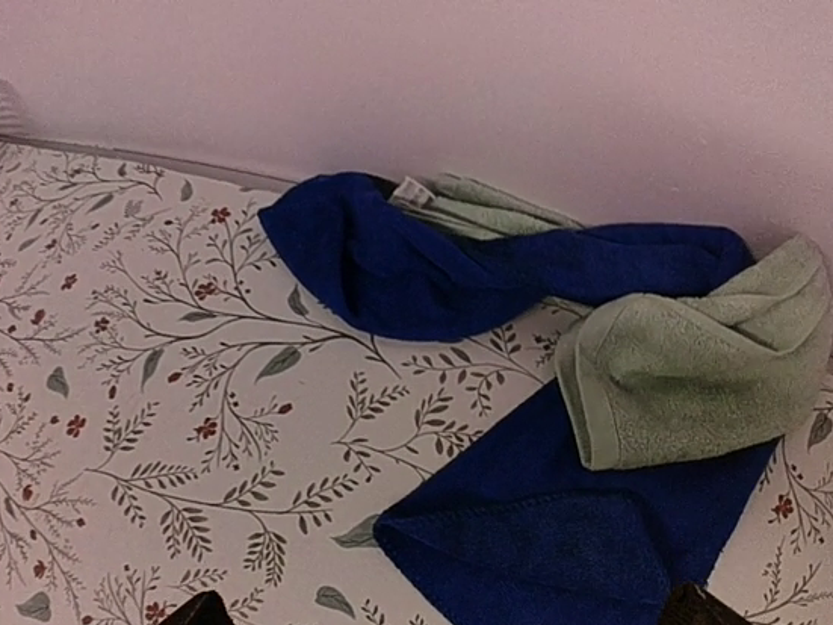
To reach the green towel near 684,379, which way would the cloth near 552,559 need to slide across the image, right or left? right
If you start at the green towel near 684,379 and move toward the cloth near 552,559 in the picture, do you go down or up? down
